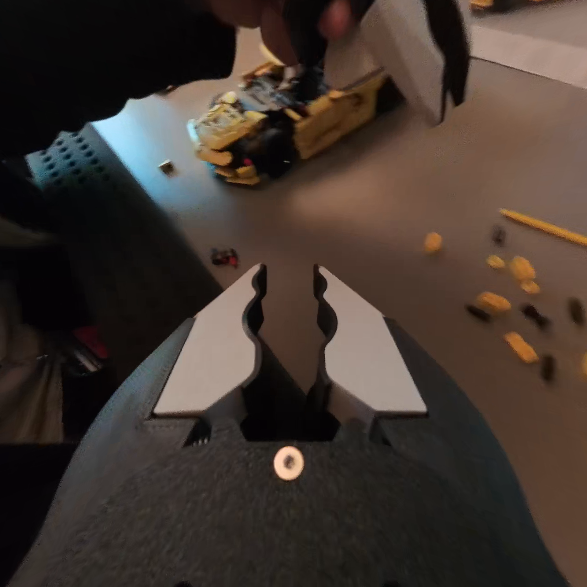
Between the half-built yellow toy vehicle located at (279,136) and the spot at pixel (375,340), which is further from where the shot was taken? The half-built yellow toy vehicle located at (279,136), by depth.
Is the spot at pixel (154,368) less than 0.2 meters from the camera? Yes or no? Yes
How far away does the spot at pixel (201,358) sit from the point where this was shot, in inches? 3.1 inches from the camera.
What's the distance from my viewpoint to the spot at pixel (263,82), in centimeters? The camera is 27.0 centimeters from the spot at pixel (263,82).
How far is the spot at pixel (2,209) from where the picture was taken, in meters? Around 0.256 meters.
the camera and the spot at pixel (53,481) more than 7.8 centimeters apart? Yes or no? Yes
